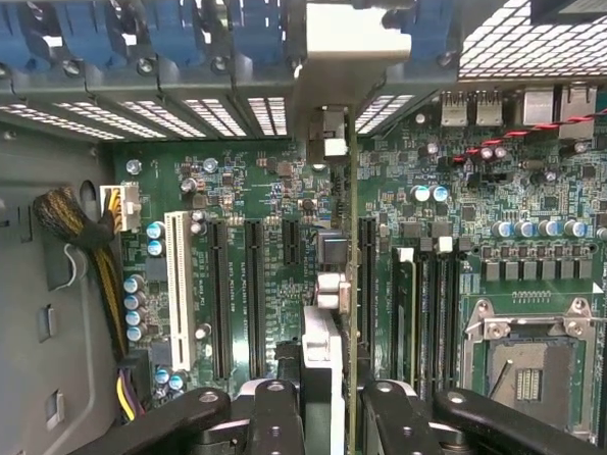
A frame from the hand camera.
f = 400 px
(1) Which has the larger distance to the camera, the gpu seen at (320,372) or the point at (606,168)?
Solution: The point at (606,168)
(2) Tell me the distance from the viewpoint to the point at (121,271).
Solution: Approximately 0.221 m
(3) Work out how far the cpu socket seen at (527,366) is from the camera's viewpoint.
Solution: Approximately 0.230 m
